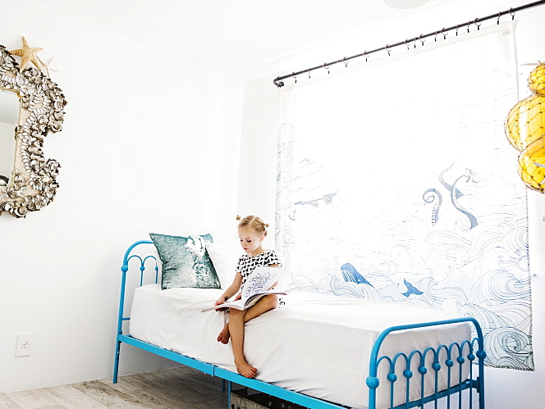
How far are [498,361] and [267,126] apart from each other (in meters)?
2.43

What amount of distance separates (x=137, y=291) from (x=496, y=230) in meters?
2.22

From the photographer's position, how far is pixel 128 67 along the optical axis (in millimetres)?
3640

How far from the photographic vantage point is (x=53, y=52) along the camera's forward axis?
323 centimetres

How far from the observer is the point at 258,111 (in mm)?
4228

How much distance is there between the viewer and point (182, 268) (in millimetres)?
3274

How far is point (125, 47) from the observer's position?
3620 mm

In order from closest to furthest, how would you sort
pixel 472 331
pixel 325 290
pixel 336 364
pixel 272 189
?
pixel 336 364 < pixel 472 331 < pixel 325 290 < pixel 272 189

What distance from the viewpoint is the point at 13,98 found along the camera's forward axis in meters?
2.99

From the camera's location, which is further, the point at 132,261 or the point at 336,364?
the point at 132,261

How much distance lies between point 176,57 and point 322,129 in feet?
4.50

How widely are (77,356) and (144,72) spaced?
2093 millimetres

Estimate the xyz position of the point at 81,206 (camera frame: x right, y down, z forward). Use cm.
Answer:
(-129, 1, 333)

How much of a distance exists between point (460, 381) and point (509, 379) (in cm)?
40

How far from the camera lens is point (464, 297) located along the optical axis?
2717 millimetres

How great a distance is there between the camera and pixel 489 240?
2.66m

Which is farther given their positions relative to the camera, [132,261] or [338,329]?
[132,261]

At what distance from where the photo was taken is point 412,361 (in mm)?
2126

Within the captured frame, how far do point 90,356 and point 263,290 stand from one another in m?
1.64

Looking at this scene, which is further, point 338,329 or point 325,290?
point 325,290

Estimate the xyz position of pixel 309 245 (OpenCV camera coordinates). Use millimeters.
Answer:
(255, 281, 3461)

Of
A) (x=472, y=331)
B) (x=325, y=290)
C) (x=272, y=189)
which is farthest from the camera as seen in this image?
(x=272, y=189)

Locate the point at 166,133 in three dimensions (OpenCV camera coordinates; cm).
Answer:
(-84, -56, 387)
